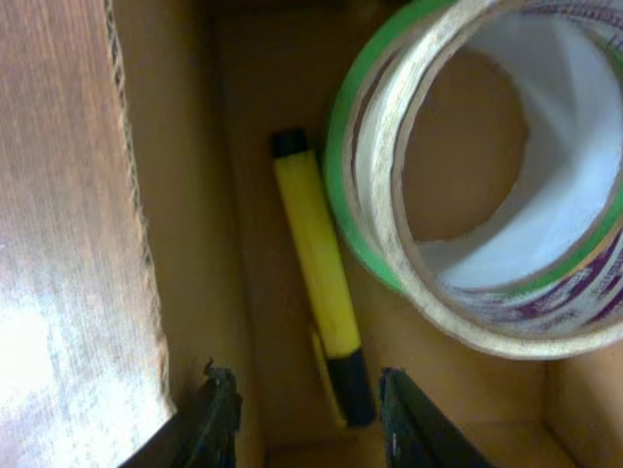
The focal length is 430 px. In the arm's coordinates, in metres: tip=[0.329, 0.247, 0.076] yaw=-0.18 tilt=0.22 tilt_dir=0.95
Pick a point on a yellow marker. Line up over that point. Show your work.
Yellow marker: pixel (295, 162)
Where the gripper would land: (292, 271)
Error right in the image ≈ 0.001 m
Error up in the image ≈ 0.045 m
Image right, in the arm's axes = (cos(yaw), sin(yaw)) = (cos(-0.18), sin(-0.18)) = (0.984, -0.179)
Image up, in the arm's axes = (-sin(yaw), cos(yaw)) = (0.179, 0.984)
Move = error right × image right + error up × image up = 0.001 × (0.984, -0.179) + 0.045 × (0.179, 0.984) = (0.009, 0.044) m
New position = tip + move = (0.329, 0.247) + (0.009, 0.044) = (0.338, 0.291) m
Distance to move = √(0.009² + 0.044²) = 0.045 m
Lined up to begin with (within 0.02 m)? 0.045 ≥ 0.02, so no
